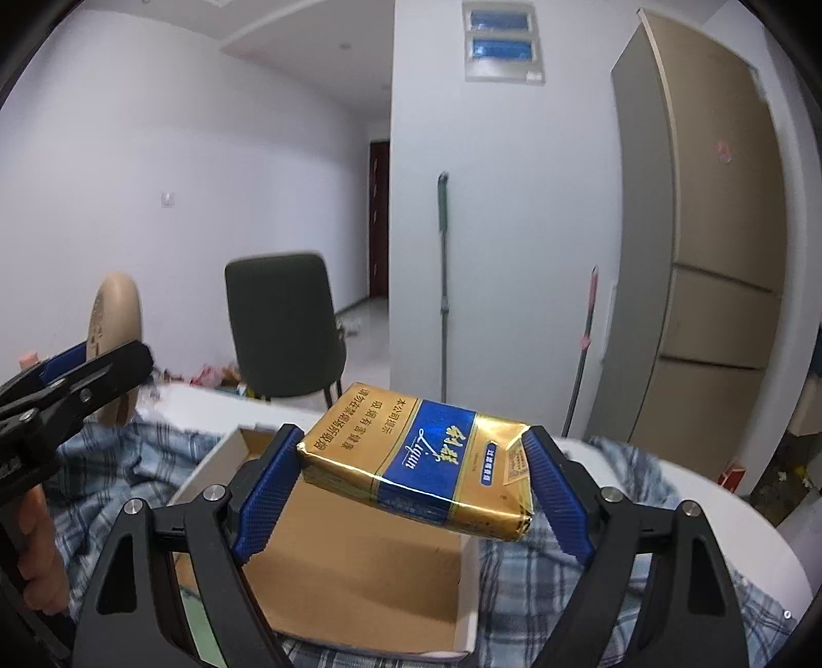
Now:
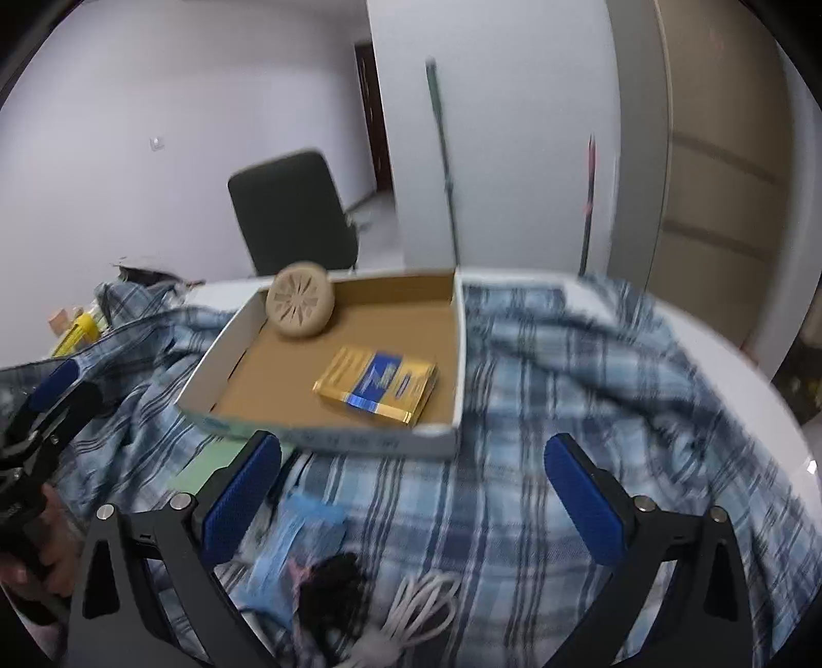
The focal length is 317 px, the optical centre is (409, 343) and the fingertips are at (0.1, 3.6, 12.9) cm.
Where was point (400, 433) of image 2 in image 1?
[407, 657]
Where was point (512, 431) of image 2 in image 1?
[518, 630]
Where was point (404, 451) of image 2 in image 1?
[402, 658]
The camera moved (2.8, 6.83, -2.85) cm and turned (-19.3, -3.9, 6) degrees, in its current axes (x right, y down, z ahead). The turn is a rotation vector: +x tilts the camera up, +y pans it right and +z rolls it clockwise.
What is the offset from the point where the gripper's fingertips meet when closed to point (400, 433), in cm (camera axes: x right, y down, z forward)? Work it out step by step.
In image 1: (407, 657)
Lens distortion: too large to triangulate
Estimated depth ≈ 17.8 cm
Right of the camera = (x − centre x) × depth / focal length = (400 − 409) × 17.8 / 317 = -0.5 cm
Down from the camera = (y − centre y) × depth / focal length = (433 − 343) × 17.8 / 317 = 5.1 cm
From the fingertips = (right, down, depth) − fingertips = (-0.5, 5.1, 17.8) − (0.1, 3.6, 12.9) = (-0.6, 1.5, 4.9) cm
Is that point where the fingertips would close? no
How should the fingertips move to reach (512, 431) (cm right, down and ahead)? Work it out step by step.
In image 1: (518, 630)
Lens distortion: too large to triangulate
Estimated depth ≈ 22.1 cm
Right of the camera ≈ 7.7 cm
Down from the camera ≈ 6.6 cm
From the fingertips = (right, down, depth) − fingertips = (7.7, 6.6, 22.1) − (0.1, 3.6, 12.9) = (7.6, 3.0, 9.2) cm
Is that point where the fingertips would close? no
